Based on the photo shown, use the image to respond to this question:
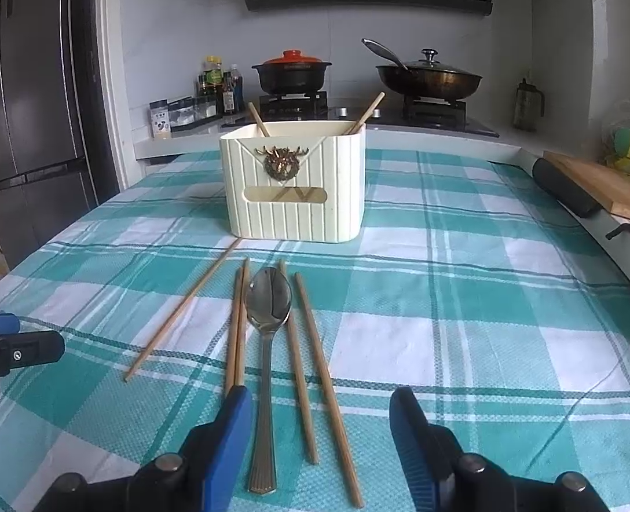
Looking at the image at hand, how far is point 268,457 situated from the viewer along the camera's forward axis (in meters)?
0.179

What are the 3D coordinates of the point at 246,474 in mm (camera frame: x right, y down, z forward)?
(-39, 121, 169)

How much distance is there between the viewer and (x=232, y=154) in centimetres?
38.3

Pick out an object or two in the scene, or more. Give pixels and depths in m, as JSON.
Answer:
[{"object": "spoon", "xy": [268, 304], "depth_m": 0.293}, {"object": "ribbed cream holder", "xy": [294, 189], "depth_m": 0.390}]

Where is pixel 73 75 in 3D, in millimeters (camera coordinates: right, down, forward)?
(-692, -552, 761)

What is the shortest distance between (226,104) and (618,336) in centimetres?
136.4

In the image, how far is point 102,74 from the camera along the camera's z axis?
2.465ft

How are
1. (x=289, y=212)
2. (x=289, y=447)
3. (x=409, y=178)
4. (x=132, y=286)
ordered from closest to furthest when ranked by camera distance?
(x=289, y=447) → (x=132, y=286) → (x=289, y=212) → (x=409, y=178)

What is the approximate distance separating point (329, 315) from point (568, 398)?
8.15 inches

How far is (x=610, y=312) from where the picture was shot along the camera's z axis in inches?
10.80

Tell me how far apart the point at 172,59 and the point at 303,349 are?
1.179 metres

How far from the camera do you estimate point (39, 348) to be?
149 mm

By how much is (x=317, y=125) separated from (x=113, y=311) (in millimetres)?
345

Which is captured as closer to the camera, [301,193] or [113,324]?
[113,324]

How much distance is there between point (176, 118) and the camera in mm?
982

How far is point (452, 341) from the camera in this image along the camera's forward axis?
0.261 m

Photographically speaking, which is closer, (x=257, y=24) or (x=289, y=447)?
(x=289, y=447)

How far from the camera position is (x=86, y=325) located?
293 millimetres
